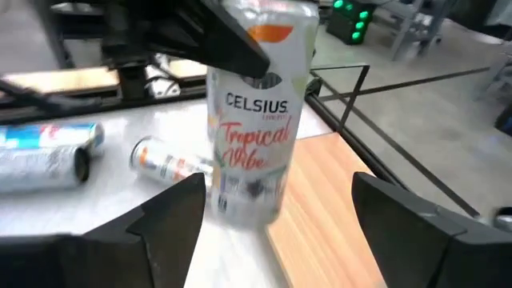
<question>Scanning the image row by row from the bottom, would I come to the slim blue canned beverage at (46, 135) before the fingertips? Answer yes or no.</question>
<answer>no</answer>
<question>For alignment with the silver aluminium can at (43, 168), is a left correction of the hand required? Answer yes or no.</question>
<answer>yes</answer>
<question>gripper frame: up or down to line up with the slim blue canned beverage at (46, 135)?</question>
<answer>down</answer>
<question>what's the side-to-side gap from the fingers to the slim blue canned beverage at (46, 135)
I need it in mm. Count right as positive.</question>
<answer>-314</answer>
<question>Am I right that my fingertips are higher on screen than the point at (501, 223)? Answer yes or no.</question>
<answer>yes</answer>
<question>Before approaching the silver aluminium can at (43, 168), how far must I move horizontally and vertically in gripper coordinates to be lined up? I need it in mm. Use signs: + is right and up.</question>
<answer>(-288, -94)</answer>
